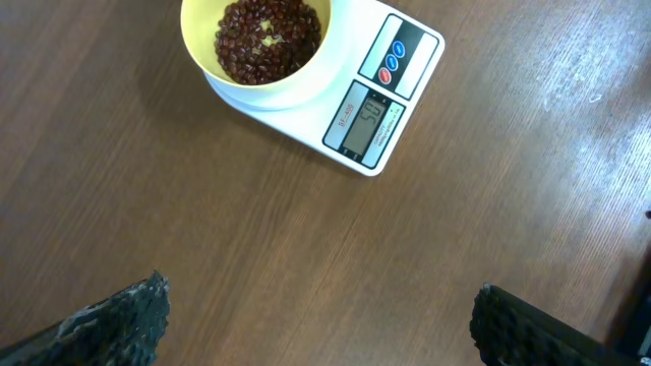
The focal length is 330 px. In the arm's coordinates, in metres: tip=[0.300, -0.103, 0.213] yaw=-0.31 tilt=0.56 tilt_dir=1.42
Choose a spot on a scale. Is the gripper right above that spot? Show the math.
Scale: at (349, 122)
Spot straight below the gripper: (347, 242)
Gap right in the picture ≈ 0.002 m
Gap up in the picture ≈ 0.111 m
Picture right, in the arm's axes = (cos(yaw), sin(yaw)) = (cos(-0.31), sin(-0.31)) = (0.952, -0.305)
Picture up, in the arm's axes = (-sin(yaw), cos(yaw)) = (0.305, 0.952)
Move = gap right · picture right + gap up · picture up = 0.002 · (0.952, -0.305) + 0.111 · (0.305, 0.952) = (0.036, 0.105) m
New position = tip + move = (0.300, -0.103) + (0.036, 0.105) = (0.336, 0.002) m
Length of the move = √(0.036² + 0.105²) = 0.111 m
Lined up (within 0.02 m)? 0.111 ≥ 0.02, so no
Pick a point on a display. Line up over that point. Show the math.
Display: at (369, 117)
Spot straight below the gripper: (347, 242)
Gap right in the picture ≈ 0.022 m
Gap up in the picture ≈ 0.116 m
Picture right, in the arm's axes = (cos(yaw), sin(yaw)) = (cos(-0.31), sin(-0.31)) = (0.952, -0.305)
Picture up, in the arm's axes = (-sin(yaw), cos(yaw)) = (0.305, 0.952)
Move = gap right · picture right + gap up · picture up = 0.022 · (0.952, -0.305) + 0.116 · (0.305, 0.952) = (0.056, 0.104) m
New position = tip + move = (0.300, -0.103) + (0.056, 0.104) = (0.356, 0.001) m
Length of the move = √(0.056² + 0.104²) = 0.118 m
Already lined up (within 0.02 m)? 0.118 ≥ 0.02, so no
